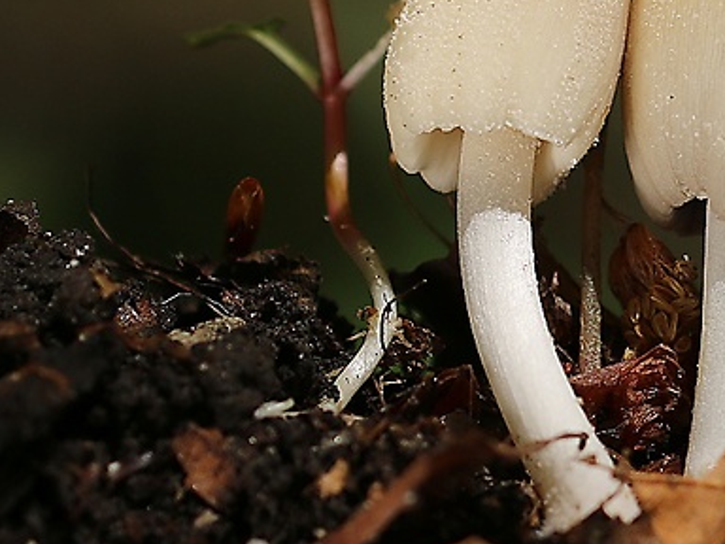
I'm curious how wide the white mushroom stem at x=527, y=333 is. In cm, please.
The white mushroom stem at x=527, y=333: about 0.5 cm.
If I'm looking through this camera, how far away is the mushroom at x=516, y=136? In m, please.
Around 0.144 m.
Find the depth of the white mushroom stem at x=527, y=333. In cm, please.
About 14.1 cm.
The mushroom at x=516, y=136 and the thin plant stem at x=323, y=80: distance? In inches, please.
Close to 1.1 in.
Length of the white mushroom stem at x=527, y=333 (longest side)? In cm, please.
I'd guess 3.0 cm.
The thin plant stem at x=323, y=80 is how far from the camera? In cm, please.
Roughly 16.7 cm from the viewpoint.
